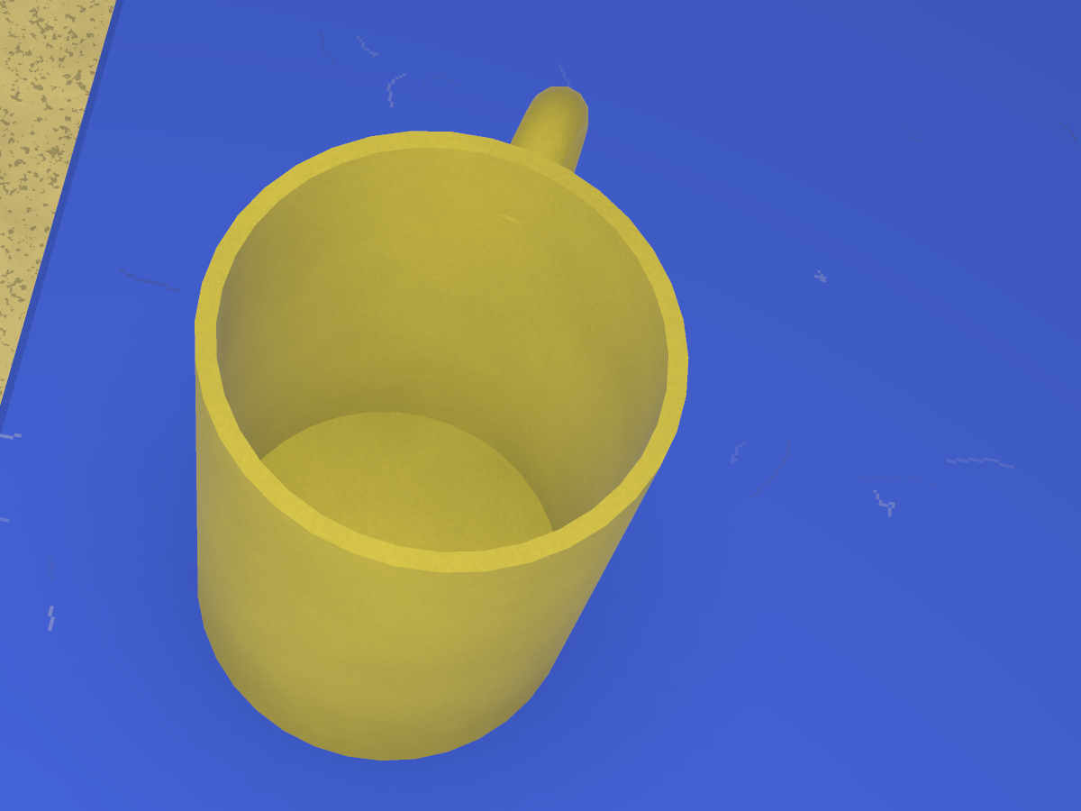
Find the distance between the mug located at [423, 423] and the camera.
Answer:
36.7 cm
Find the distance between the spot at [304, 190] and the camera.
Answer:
27.9 cm
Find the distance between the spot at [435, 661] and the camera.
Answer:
29.0 cm
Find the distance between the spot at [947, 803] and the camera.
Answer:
35.5 cm
